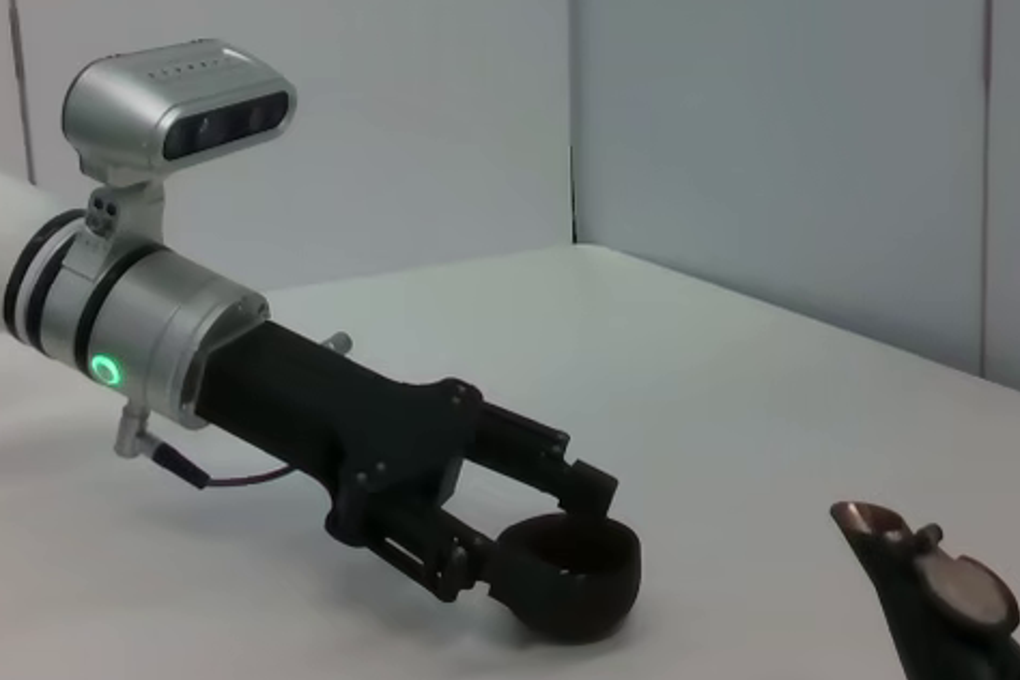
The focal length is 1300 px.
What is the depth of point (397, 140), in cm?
94.4
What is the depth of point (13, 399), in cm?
70.3
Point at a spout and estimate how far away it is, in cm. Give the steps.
Location: (952, 616)
Edge pixels: (885, 616), (987, 570)
Size in the image = √((987 - 885)² + (616 - 570)²) = 112 px
True size ≈ 2.5 cm
Distance from the camera = focal length × true size / size in the image = 1300 × 2.5 / 112 = 29.0 cm
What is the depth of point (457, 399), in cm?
46.0
